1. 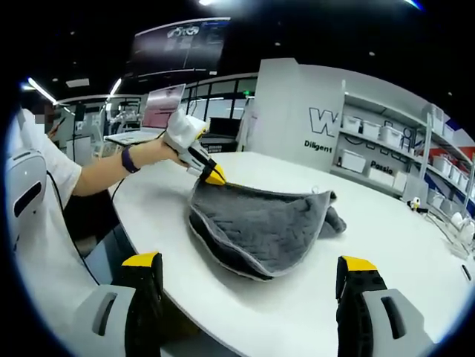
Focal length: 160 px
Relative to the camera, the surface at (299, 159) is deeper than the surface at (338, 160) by 23 in.
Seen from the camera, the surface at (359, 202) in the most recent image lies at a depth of 22 in.
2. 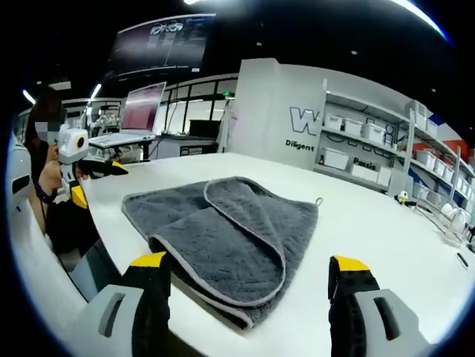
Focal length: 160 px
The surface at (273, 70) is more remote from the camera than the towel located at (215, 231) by 85 in.
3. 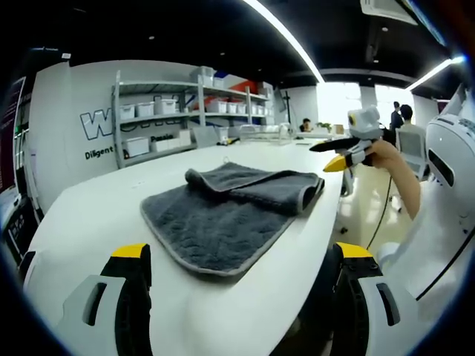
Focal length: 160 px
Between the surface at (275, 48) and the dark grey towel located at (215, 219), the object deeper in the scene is the surface at (275, 48).
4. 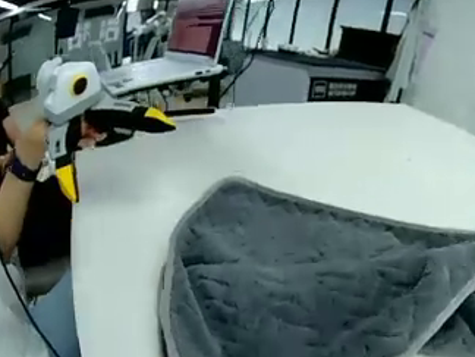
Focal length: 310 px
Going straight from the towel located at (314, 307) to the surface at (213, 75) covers 24 in.
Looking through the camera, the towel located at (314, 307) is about 8 in away.
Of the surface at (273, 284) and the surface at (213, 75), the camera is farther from the surface at (213, 75).
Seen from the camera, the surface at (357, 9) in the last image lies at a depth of 149 in.
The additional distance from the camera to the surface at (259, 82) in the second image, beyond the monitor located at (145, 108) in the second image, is 79 in.
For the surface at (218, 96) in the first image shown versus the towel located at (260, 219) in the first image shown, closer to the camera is the towel located at (260, 219) in the first image shown.
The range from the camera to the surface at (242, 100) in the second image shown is 108 in.
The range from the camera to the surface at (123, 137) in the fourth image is 26 in.
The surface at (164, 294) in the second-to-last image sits 5 in from the camera.
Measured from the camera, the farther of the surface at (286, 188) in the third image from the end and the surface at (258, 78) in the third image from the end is the surface at (258, 78) in the third image from the end.
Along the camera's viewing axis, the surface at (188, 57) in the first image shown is 20 in out.
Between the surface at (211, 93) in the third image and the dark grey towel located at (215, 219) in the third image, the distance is 138 in.
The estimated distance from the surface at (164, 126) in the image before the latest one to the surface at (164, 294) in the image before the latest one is 122 in.
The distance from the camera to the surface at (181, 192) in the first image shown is 16 in.
